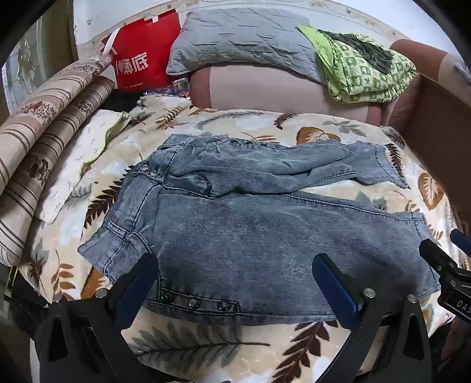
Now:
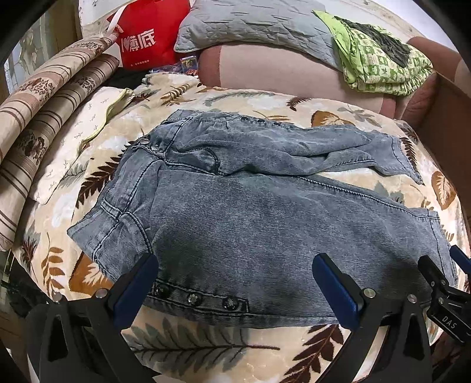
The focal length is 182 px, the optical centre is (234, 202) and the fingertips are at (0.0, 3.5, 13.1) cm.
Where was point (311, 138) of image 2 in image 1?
[294, 157]
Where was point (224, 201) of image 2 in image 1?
[216, 220]
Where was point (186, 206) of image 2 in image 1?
[184, 226]
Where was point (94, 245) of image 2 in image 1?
[104, 261]
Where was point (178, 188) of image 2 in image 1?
[176, 210]
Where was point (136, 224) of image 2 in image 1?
[141, 242]
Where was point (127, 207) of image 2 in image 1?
[133, 228]
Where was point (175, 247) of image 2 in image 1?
[176, 260]
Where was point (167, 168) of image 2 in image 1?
[165, 192]
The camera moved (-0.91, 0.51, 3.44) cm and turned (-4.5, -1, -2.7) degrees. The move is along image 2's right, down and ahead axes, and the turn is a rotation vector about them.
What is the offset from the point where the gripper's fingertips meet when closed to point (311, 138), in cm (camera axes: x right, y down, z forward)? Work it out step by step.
Same point in image 1: (294, 157)
Lens distortion: too large to triangulate
Estimated depth ~ 29.4 cm
Right of the camera ~ 13.9 cm
Down from the camera ~ -11.5 cm
Offset = (right, down, depth) - fingertips = (13.9, -11.5, 29.4) - (0.0, 3.5, 13.1) = (13.9, -15.0, 16.3) cm
Between the fingers? no
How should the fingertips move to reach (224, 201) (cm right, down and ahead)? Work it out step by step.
Same point in image 1: (216, 220)
Lens distortion: small
With the camera's turn undone = (216, 220) rotated by (4.5, 1, 2.7) degrees = (219, 205)
Shift in x = 219 - 224 = -5 px, too small to triangulate
Estimated depth ~ 19.7 cm
Right of the camera = (x - centre x) * depth / focal length = (224 - 234) * 19.7 / 182 = -1.1 cm
Down from the camera = (y - centre y) * depth / focal length = (201 - 202) * 19.7 / 182 = -0.1 cm
Offset = (right, down, depth) - fingertips = (-1.1, -0.1, 19.7) - (0.0, 3.5, 13.1) = (-1.1, -3.6, 6.6) cm
Between the fingers? no
